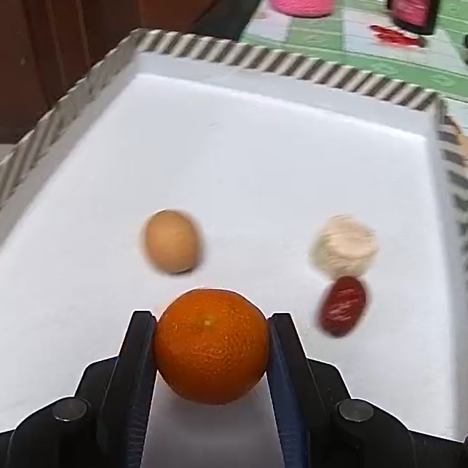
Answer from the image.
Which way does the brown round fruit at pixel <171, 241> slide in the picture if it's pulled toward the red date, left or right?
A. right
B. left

A. right

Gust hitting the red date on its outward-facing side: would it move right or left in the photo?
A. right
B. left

B. left

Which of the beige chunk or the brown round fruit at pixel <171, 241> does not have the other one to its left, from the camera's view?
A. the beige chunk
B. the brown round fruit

B. the brown round fruit

